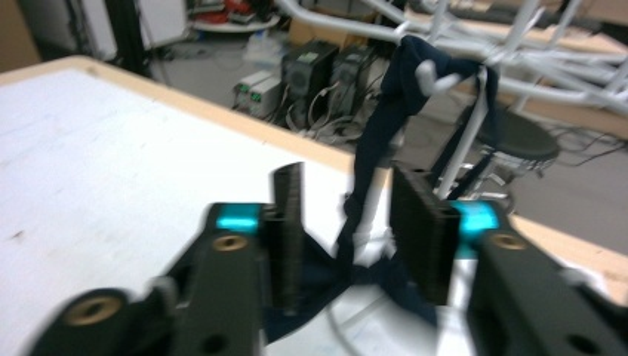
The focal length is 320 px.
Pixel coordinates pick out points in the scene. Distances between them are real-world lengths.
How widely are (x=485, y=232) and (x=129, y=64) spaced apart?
1495mm

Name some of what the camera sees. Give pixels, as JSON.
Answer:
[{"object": "dark navy cloth", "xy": [393, 111]}, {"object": "rack", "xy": [474, 126]}]

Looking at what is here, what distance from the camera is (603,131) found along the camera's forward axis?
2.04 metres

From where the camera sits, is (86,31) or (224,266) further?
(86,31)

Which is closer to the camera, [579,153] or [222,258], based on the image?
[222,258]

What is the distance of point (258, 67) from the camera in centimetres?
229.6

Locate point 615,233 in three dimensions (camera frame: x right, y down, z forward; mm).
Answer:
(1345, 244, 1420)

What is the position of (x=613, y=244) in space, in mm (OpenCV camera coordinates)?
(1286, 278, 1364)

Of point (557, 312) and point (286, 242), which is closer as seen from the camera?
point (557, 312)

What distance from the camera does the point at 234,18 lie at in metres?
2.62

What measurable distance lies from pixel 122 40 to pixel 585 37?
1.79 m

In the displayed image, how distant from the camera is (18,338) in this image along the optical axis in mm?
217

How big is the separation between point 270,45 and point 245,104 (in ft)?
3.77

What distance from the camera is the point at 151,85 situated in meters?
0.56

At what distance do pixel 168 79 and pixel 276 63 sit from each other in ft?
2.52

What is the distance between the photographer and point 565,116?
2.08m

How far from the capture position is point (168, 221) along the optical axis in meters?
0.30

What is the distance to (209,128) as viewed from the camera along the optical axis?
438 mm
